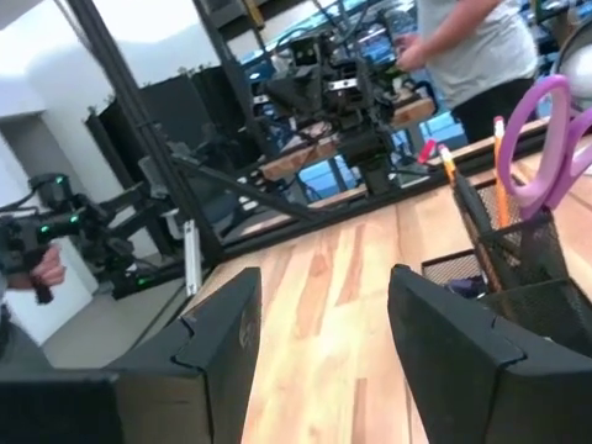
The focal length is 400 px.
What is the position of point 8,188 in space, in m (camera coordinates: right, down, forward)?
(-2.851, -0.336, 3.914)

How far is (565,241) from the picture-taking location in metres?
0.405

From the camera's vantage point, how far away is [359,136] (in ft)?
2.183

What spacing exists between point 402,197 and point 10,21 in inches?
201.40

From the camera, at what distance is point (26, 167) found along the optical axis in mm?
4280

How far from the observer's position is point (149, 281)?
0.891 m

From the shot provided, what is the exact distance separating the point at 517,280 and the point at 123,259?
0.802 m

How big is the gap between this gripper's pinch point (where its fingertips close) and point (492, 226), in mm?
290

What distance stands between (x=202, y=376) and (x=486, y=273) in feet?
1.057

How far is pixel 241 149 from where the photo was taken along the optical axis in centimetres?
242.9

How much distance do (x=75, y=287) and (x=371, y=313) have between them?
4616mm

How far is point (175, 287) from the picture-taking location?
83.0 centimetres

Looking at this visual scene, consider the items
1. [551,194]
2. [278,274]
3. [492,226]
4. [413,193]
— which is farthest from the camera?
[413,193]

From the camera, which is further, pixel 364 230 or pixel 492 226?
pixel 364 230

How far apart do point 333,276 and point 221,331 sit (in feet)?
1.626

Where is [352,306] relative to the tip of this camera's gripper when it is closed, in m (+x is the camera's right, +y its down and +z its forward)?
(0.055, 0.080, 0.358)

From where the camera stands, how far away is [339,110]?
1.842 ft

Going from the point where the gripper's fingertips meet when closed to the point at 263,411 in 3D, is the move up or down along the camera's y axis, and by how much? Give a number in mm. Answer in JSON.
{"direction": "down", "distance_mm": 155}

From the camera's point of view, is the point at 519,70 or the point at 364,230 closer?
the point at 364,230

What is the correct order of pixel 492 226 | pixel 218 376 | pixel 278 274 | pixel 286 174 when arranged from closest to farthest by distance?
1. pixel 218 376
2. pixel 492 226
3. pixel 278 274
4. pixel 286 174

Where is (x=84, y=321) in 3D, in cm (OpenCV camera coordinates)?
(-204.6, 96.0, 384.4)

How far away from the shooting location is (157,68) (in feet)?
13.824

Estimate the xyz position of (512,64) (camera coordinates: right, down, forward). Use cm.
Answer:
(62.4, -45.3, 114.8)

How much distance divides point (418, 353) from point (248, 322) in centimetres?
3.8

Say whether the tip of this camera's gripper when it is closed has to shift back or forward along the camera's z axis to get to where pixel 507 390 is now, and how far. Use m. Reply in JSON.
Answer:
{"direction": "back", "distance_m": 0.051}

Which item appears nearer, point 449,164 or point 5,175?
point 449,164

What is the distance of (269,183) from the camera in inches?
76.12
